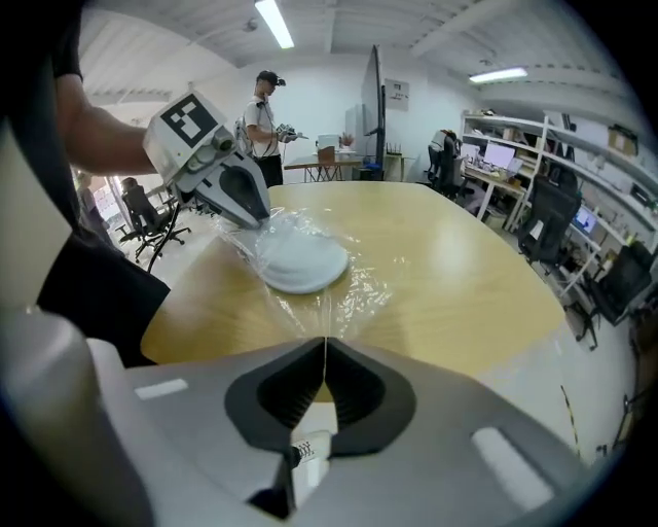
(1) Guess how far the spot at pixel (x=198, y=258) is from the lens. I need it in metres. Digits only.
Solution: 0.211
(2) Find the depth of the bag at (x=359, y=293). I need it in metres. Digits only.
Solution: 0.156
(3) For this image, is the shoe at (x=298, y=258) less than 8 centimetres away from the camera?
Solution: no
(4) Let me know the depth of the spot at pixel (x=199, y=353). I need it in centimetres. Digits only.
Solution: 10.5
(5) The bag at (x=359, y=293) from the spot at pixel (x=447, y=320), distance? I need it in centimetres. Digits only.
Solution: 9.3
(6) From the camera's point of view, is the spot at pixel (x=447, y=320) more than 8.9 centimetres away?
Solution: yes
